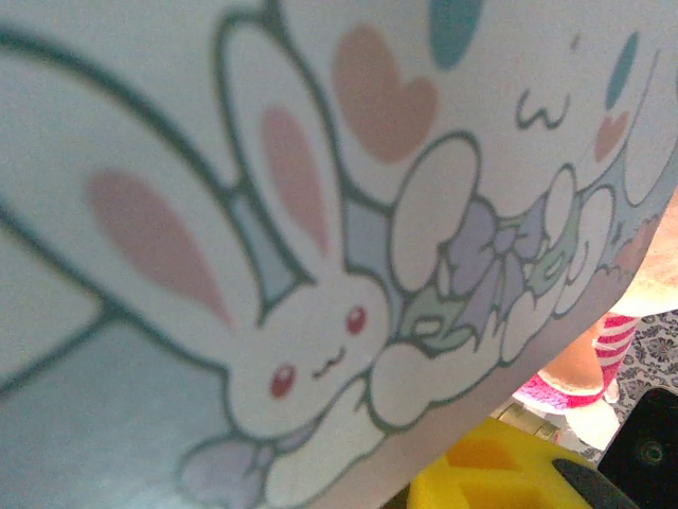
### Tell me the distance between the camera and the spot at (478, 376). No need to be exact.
about 7 centimetres

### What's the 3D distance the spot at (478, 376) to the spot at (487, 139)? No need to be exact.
about 4 centimetres

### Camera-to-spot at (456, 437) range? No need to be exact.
about 7 centimetres

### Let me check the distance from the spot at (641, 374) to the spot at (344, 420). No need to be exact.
about 63 centimetres

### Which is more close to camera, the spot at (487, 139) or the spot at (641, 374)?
the spot at (487, 139)

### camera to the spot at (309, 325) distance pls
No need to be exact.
about 5 centimetres

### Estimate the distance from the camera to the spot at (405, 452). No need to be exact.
about 6 centimetres

